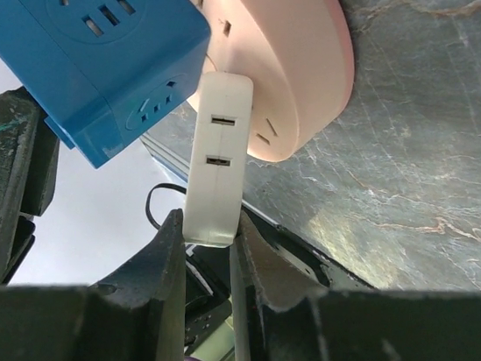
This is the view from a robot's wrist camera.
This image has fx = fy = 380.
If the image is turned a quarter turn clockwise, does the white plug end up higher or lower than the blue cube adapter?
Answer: lower
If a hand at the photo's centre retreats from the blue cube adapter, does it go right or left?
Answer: right
